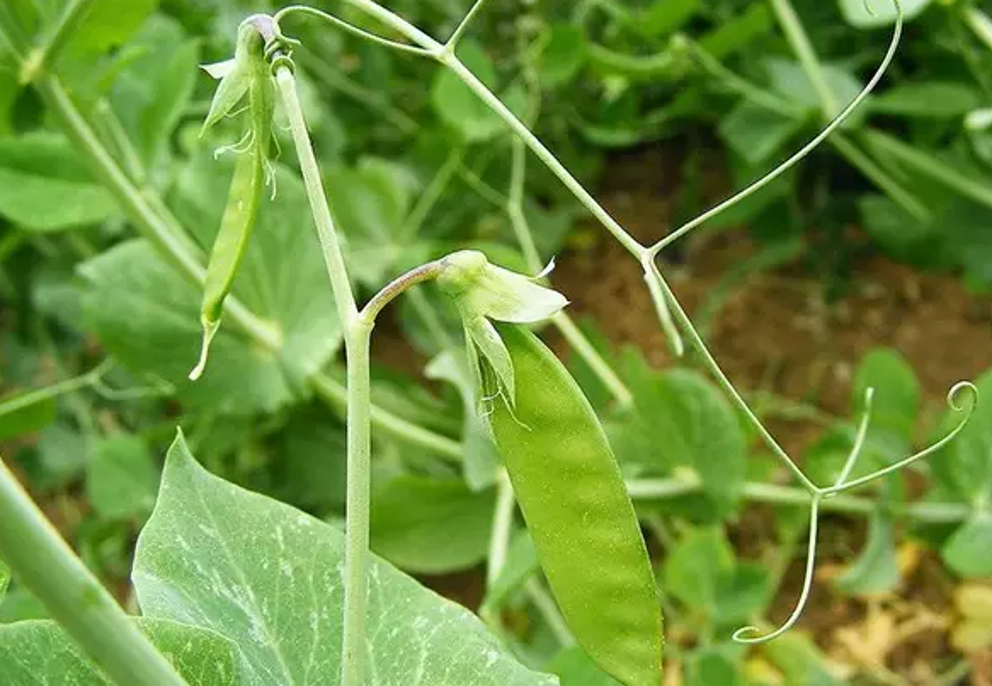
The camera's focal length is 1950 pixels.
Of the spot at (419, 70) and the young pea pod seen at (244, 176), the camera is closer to the young pea pod seen at (244, 176).
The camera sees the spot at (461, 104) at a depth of 0.53 m.
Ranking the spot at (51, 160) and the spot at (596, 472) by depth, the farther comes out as the spot at (51, 160).
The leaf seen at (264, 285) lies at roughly 0.46 m from the camera.
